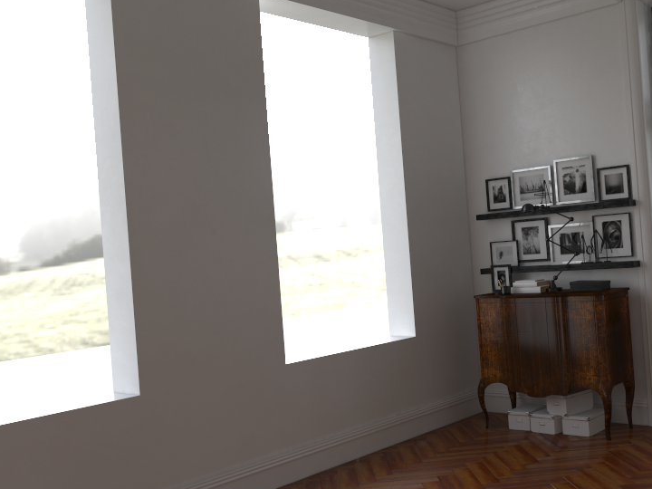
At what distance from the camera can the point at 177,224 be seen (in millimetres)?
5385

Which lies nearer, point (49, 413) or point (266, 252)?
point (49, 413)

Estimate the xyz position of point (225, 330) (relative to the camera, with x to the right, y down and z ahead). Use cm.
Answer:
(-70, 60, 562)

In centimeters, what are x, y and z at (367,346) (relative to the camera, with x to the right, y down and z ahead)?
(35, 86, 676)

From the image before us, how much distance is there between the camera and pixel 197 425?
5.40 metres

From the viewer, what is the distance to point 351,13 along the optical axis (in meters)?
6.78

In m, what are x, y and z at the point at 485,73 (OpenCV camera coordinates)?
(1.56, -1.66, 7.78)

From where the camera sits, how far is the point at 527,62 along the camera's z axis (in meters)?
7.47

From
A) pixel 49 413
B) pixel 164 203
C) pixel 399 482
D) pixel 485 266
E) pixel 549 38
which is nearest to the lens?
pixel 49 413

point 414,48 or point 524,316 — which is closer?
point 524,316

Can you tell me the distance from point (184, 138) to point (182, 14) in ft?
2.80

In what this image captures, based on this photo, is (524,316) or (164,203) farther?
(524,316)

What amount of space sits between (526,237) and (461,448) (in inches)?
84.1

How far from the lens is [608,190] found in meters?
6.95

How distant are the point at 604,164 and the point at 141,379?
14.3 ft

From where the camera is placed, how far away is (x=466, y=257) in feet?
26.0

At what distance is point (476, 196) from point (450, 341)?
1.46 m

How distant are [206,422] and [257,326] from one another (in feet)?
2.59

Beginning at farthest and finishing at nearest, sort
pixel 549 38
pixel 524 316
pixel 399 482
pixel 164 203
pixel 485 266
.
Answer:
pixel 485 266 > pixel 549 38 > pixel 524 316 > pixel 399 482 > pixel 164 203

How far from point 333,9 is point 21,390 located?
1108cm

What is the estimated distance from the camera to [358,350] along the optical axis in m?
6.64

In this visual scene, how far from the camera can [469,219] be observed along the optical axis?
797 cm

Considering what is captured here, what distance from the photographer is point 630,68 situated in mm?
6777
